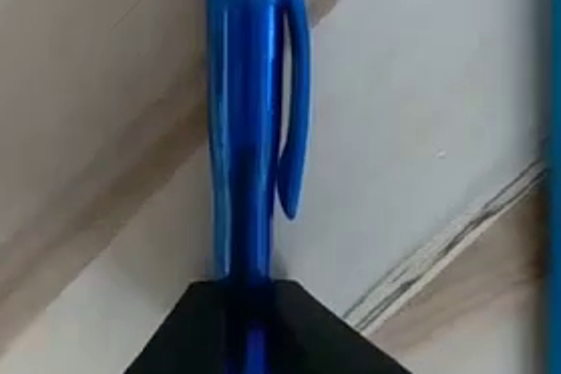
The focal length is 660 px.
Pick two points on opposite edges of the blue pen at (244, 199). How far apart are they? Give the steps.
Real size ≈ 1.4 cm
Endpoints: (214, 199), (298, 199)
Size in the image = 298 - 214 = 84 px
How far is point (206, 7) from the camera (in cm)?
9.7
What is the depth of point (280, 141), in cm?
10.1
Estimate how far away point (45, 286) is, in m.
0.110
